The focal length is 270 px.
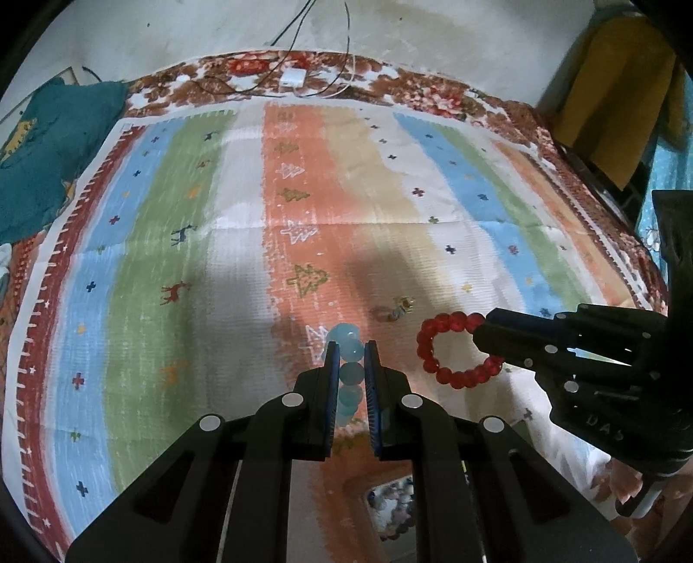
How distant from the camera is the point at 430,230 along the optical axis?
34.9 centimetres

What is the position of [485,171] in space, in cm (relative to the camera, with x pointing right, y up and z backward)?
(30.4, 26.1, -51.0)

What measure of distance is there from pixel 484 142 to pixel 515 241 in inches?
17.53

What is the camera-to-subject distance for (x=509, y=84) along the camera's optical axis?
77.8 cm

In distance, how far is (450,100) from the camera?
0.712m

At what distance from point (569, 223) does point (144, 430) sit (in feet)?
2.913

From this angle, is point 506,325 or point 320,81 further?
point 320,81

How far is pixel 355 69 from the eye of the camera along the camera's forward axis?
2.112 feet

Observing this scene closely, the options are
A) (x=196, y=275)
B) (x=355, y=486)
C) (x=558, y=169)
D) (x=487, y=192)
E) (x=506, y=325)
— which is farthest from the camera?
(x=558, y=169)

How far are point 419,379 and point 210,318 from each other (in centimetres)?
20.4

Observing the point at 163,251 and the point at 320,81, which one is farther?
the point at 320,81

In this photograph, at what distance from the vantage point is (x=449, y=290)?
0.983 ft

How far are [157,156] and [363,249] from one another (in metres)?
0.406

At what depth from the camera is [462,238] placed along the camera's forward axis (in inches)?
13.95

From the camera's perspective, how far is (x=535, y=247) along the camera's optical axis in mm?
398

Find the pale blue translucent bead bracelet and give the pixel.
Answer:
(350, 373)

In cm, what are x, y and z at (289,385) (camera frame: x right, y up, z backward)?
(-5.1, -8.3, -20.7)

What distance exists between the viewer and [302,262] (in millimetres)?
280
